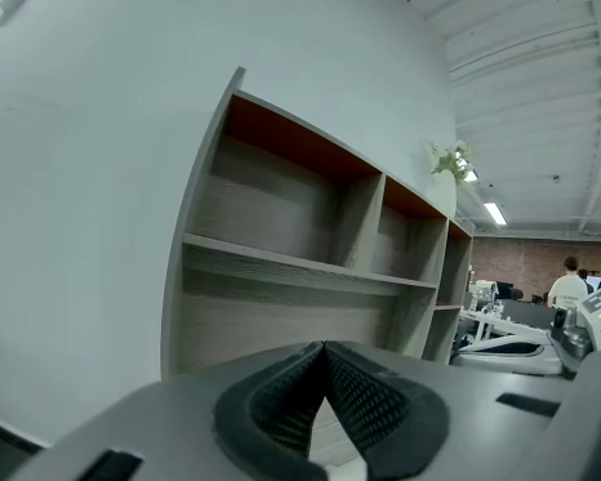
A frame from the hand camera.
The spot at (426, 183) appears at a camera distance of 65 centimeters.
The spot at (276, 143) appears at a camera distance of 35 centimeters.
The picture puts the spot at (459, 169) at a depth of 56 centimeters.
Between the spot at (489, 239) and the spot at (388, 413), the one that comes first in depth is the spot at (388, 413).
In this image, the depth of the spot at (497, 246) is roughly 335 centimeters.
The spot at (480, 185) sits 245 centimeters from the camera.
